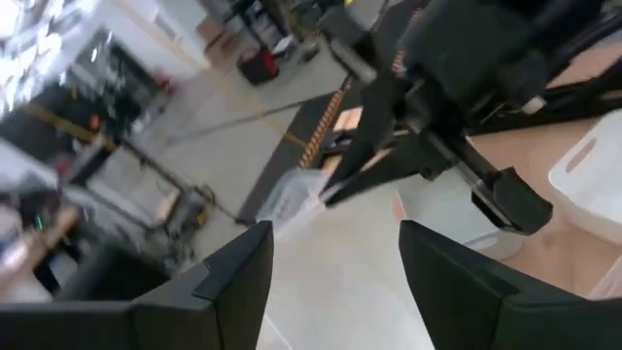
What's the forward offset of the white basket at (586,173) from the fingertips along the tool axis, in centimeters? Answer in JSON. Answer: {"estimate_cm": 26.3}
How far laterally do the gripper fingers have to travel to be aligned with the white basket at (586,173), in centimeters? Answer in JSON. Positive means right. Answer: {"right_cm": 32.2}
